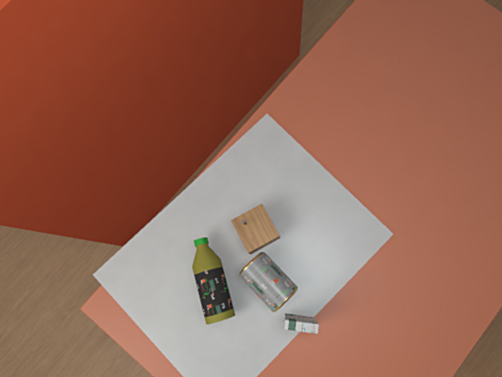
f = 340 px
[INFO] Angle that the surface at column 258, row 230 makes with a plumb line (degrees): 90 degrees
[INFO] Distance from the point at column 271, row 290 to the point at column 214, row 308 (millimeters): 122 millimetres
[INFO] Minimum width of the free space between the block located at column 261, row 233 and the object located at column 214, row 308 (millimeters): 60 millimetres
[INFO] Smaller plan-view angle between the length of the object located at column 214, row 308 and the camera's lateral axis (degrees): 75 degrees
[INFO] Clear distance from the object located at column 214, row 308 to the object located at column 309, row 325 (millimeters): 103 millimetres
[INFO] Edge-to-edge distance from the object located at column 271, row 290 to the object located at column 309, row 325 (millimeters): 19 millimetres
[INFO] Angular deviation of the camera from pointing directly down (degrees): 15 degrees
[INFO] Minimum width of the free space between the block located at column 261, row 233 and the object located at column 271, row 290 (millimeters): 10 millimetres
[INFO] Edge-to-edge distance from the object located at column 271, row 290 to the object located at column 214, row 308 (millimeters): 30 millimetres
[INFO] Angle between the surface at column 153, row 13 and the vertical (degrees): 0 degrees
